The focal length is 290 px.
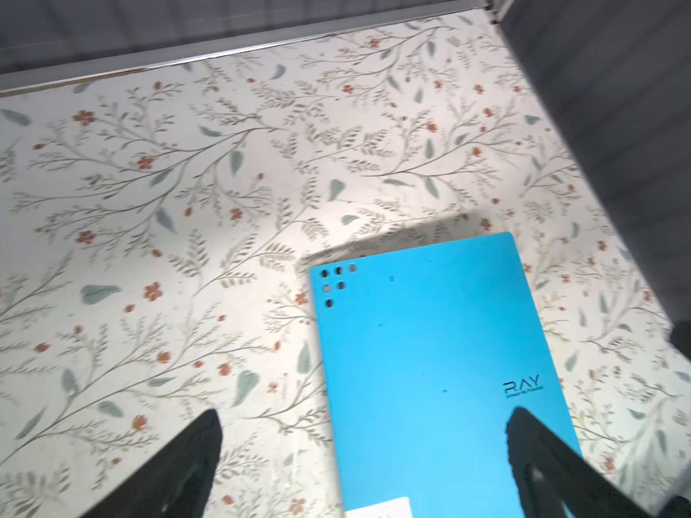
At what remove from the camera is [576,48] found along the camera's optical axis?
0.448 metres

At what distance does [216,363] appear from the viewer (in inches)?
11.50

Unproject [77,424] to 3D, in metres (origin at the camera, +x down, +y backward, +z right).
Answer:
(0.133, -0.264, -0.228)

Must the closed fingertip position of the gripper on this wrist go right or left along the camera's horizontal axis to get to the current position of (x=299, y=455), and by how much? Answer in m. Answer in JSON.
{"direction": "left", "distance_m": 0.048}

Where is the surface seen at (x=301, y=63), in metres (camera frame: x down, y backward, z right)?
(-0.245, -0.393, -0.057)

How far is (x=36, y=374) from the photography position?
0.269 meters

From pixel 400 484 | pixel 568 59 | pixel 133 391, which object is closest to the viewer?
pixel 400 484

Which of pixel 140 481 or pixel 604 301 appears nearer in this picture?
pixel 140 481

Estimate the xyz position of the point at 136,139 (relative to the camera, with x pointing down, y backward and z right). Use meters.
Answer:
(-0.122, -0.332, -0.227)

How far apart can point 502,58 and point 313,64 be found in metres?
0.319

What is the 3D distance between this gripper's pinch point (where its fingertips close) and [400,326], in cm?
19.8

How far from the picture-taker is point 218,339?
0.297 m

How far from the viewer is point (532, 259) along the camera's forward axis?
38.6cm

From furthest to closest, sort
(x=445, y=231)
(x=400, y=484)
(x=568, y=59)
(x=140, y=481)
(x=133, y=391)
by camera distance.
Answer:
1. (x=568, y=59)
2. (x=445, y=231)
3. (x=133, y=391)
4. (x=400, y=484)
5. (x=140, y=481)

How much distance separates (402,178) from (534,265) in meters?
0.214

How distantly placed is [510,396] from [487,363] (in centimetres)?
3.5

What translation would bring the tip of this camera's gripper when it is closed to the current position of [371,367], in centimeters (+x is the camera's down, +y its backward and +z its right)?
(4.6, -18.1, 2.0)

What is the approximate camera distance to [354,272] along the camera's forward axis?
29.8 centimetres

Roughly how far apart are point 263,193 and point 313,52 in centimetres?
20.8

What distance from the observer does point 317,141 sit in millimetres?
371

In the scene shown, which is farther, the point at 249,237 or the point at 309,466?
the point at 249,237

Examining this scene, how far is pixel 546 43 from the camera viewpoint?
48.5 centimetres

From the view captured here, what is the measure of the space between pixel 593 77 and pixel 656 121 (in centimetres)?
11.4

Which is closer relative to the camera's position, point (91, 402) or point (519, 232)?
point (91, 402)

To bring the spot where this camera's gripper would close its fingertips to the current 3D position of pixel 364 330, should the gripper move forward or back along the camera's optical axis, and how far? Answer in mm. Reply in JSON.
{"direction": "forward", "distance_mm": 189}

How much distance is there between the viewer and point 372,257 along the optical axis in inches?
11.90

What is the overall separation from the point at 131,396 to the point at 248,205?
20.2cm
